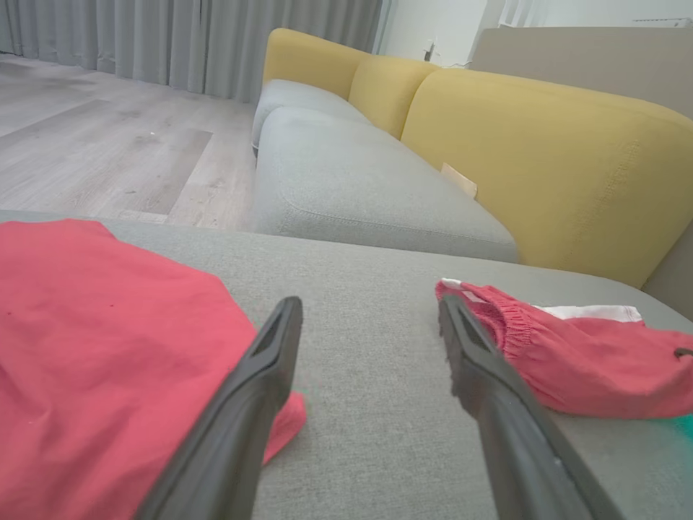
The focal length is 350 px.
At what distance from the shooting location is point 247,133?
7.819 ft

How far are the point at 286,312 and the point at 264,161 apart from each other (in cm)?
94.1

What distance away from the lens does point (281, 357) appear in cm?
8.0

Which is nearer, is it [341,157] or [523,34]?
[341,157]

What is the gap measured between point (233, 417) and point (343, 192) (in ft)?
2.112

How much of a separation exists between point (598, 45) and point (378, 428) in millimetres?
1350

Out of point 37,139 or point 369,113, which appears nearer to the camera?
point 37,139

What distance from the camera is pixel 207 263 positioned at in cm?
33.4

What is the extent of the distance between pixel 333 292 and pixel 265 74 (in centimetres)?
276.1

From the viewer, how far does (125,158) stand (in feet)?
4.972

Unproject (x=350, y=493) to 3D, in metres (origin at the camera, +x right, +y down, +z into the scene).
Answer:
(0.002, 0.124, 0.180)

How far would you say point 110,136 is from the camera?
5.627 ft

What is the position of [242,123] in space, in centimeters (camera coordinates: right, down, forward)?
(-74.6, -98.4, 262.0)

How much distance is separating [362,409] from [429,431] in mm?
46

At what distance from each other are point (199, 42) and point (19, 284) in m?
3.639

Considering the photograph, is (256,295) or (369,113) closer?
(256,295)

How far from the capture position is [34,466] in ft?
0.423

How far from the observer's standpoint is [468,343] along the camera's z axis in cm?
8.0

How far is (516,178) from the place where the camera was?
0.866 m

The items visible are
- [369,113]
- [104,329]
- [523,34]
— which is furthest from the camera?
[369,113]

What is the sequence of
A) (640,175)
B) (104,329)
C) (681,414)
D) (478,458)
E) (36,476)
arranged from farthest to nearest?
(640,175), (681,414), (478,458), (104,329), (36,476)

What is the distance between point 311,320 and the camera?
28.9 centimetres

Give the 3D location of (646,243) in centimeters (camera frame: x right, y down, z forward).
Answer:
(65.2, -3.8, 71.6)
